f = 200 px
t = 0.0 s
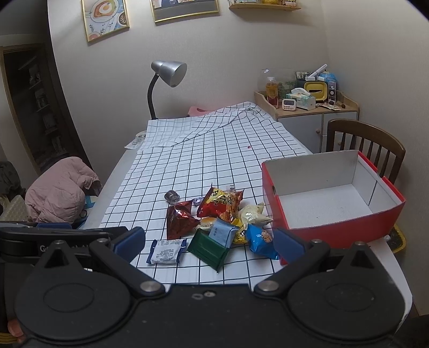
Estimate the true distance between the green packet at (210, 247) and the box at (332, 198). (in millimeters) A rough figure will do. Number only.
342

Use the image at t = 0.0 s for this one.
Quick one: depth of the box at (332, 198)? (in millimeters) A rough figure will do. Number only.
457

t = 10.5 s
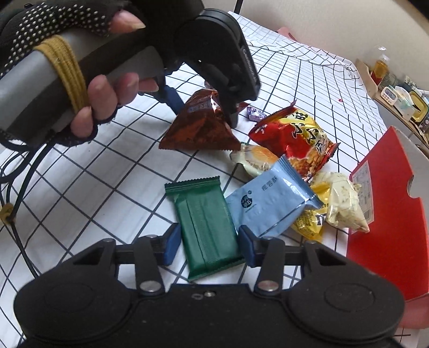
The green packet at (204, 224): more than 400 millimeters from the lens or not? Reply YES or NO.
NO.

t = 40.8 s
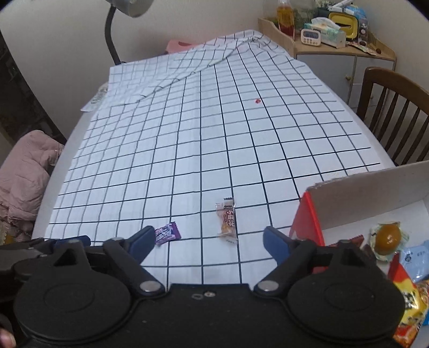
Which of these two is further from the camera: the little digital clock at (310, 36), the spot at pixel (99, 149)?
little digital clock at (310, 36)

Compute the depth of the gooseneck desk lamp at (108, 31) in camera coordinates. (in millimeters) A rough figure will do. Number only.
519

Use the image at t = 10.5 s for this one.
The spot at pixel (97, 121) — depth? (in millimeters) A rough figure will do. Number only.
101

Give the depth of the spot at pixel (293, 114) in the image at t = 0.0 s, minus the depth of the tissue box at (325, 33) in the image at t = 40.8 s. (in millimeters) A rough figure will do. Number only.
444

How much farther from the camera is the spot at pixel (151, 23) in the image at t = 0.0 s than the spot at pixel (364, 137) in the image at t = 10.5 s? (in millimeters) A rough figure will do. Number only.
535

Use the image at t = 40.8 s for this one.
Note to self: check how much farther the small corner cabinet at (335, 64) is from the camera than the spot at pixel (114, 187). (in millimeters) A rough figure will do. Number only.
197

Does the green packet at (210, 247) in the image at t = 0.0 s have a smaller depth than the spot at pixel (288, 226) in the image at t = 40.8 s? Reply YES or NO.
NO.

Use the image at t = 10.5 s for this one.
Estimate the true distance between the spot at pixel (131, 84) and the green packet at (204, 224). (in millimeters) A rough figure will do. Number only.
110

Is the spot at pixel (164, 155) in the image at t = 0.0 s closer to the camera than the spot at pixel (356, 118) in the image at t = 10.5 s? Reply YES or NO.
NO.

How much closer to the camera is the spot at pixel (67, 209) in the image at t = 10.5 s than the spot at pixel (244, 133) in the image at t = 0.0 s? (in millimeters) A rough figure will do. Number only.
730

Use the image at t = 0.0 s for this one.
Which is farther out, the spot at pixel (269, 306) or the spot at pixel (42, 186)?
spot at pixel (42, 186)

